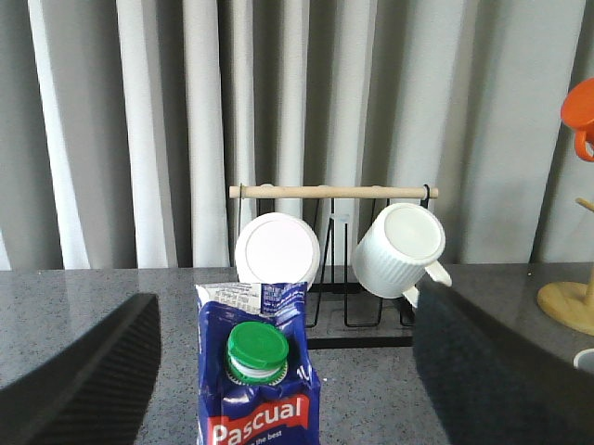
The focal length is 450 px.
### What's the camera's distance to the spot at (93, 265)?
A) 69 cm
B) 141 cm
A

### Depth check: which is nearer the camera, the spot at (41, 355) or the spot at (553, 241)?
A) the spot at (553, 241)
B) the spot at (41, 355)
B

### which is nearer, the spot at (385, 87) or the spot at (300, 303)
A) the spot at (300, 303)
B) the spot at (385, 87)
A

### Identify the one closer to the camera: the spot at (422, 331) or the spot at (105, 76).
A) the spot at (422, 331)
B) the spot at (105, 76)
A

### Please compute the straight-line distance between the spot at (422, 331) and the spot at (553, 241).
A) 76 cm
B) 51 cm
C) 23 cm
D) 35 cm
A

